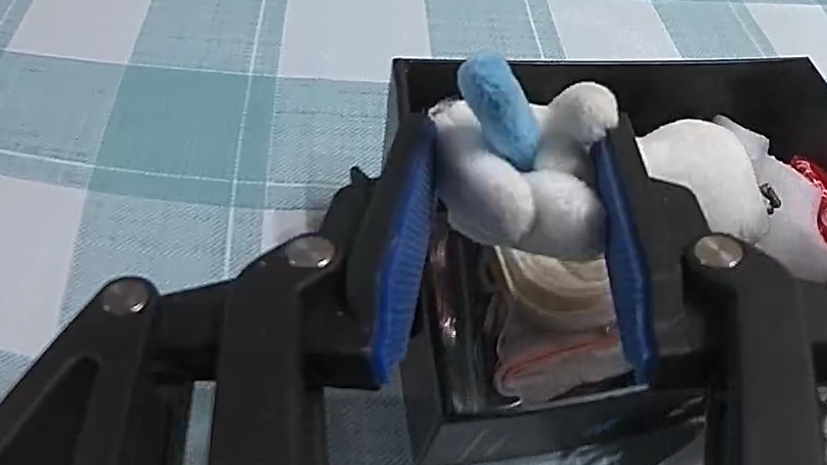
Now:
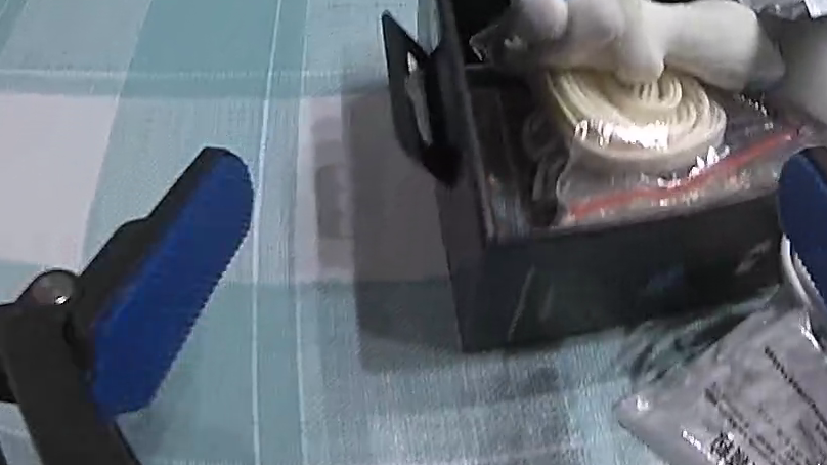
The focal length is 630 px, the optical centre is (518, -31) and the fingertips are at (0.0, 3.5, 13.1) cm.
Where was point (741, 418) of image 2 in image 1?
out of view
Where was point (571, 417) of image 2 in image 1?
out of view
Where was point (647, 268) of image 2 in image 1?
[587, 421]
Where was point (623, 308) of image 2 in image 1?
[563, 441]
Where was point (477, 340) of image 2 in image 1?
[427, 462]
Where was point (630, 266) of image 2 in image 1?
[572, 421]
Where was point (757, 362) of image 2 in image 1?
out of view
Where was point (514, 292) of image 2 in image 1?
[465, 442]
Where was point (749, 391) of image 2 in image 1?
out of view
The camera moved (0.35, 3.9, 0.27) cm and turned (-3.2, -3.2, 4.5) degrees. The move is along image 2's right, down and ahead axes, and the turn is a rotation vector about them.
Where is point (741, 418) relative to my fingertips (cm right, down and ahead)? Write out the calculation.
Same point in image 1: out of view, so can't triangulate
Depth ≈ 13.4 cm
Right of the camera ≈ 6.2 cm
Down from the camera ≈ 12.4 cm
Offset = (right, down, depth) - fingertips = (6.2, 12.4, 13.4) - (0.0, 3.5, 13.1) = (6.2, 8.9, 0.3) cm
If I closed now, would that point be between the fingertips? no
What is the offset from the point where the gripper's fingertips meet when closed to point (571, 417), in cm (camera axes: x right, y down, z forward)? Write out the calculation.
Same point in image 1: out of view, so can't triangulate
Depth ≈ 14.4 cm
Right of the camera ≈ 1.5 cm
Down from the camera ≈ 12.6 cm
Offset = (right, down, depth) - fingertips = (1.5, 12.6, 14.4) - (0.0, 3.5, 13.1) = (1.5, 9.1, 1.3) cm
If I closed now, would that point be between the fingertips? no
